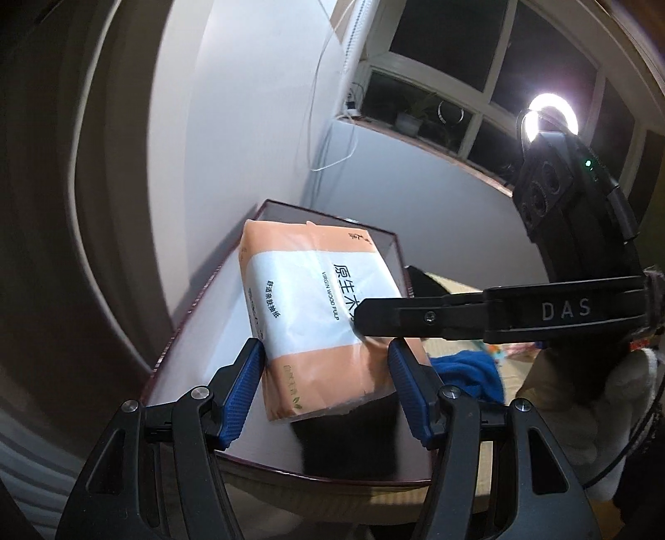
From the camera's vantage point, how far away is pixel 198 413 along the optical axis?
6.1cm

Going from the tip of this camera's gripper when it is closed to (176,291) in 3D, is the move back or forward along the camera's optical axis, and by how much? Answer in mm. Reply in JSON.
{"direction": "forward", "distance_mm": 36}

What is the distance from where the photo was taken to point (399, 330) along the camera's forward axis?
10.9 centimetres

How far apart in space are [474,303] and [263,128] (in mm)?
266

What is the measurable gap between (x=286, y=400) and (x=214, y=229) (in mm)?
179

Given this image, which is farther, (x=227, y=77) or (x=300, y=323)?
(x=227, y=77)

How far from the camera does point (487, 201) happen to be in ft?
2.237

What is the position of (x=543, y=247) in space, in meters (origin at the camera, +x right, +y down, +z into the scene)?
(0.137, -0.018, 0.119)

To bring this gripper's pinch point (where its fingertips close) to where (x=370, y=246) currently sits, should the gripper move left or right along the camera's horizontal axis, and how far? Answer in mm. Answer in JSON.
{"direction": "right", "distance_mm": 28}

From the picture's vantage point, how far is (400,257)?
0.967 ft

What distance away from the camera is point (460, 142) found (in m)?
1.184

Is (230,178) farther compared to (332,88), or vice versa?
(332,88)

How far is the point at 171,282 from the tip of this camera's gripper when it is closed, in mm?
118

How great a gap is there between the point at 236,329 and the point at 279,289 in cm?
19.3

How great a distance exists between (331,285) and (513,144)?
1.692 m

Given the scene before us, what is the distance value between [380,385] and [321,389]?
1.24 inches

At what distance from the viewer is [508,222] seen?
2.302ft

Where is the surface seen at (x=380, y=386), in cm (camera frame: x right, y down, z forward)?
(2.5, 5.3, 11.3)

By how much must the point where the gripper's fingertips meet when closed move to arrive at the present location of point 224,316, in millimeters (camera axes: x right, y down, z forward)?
(-114, 10, 135)

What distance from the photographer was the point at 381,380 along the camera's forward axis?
0.115 meters

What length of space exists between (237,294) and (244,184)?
0.437 ft

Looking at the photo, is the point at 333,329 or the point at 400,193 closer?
the point at 333,329

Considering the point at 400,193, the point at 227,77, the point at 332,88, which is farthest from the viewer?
the point at 400,193

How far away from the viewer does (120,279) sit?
117 mm

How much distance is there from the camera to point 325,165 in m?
0.706

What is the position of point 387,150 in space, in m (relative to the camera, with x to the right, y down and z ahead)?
(0.171, -0.358, 0.655)

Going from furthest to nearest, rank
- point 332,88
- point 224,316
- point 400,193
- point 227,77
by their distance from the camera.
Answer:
point 400,193, point 332,88, point 224,316, point 227,77
